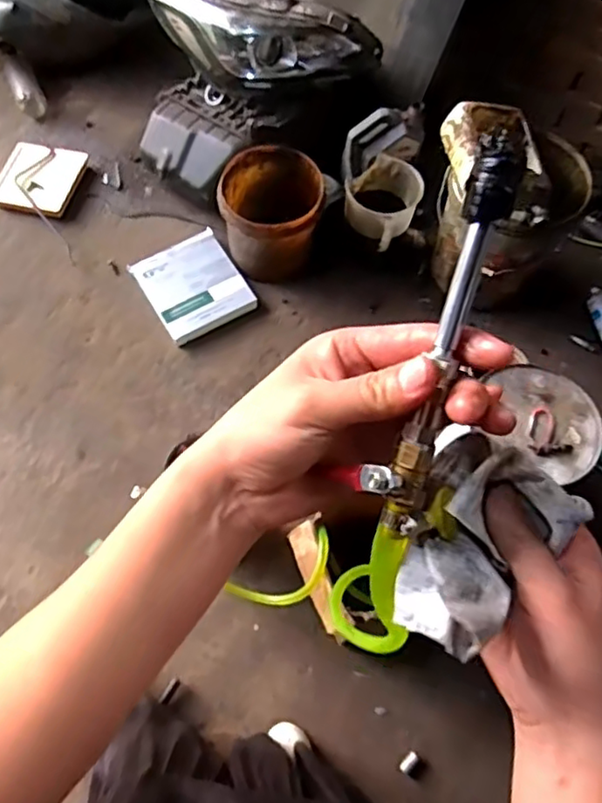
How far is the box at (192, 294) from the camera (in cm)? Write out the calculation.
Edge pixels: (151, 307), (235, 266)
Actual size ≈ 25.7 cm
Size in pixels = √((235 − 151)² + (307 − 266)²) = 93 px
Focal length ≈ 630 px
Distance = focal length × actual size / size in pixels = 630 × 25.7 / 93 = 174.1 cm
